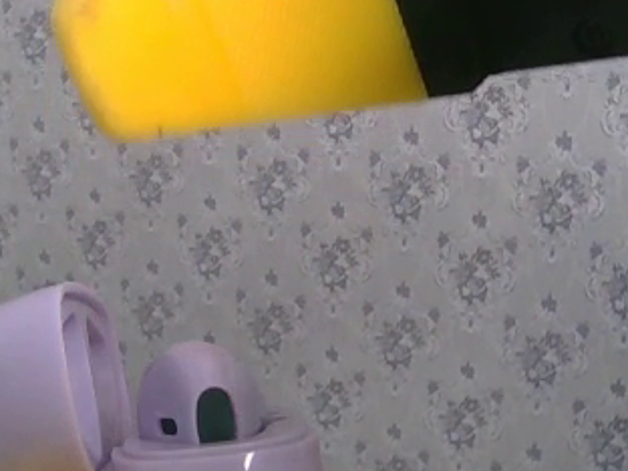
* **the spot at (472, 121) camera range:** 648 mm
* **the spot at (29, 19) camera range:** 714 mm
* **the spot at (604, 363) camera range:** 658 mm
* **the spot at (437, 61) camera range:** 132 mm
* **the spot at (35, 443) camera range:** 72 mm
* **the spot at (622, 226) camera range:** 637 mm
